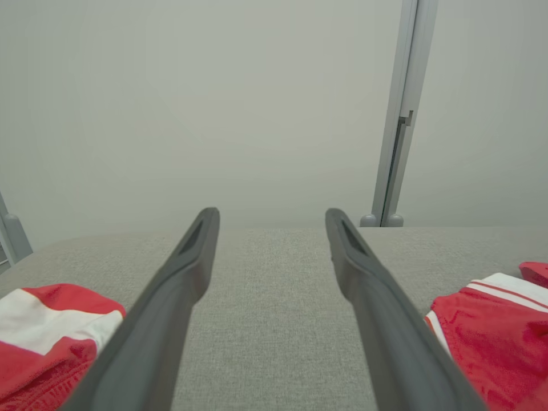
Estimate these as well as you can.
The garment @ <532, 331> sits 19.8 centimetres from the camera.
The distance between the lens and the spot at <374, 220> is 72.6 centimetres.
From where the picture was taken, the spot at <210, 57> is about 56.8 centimetres away.
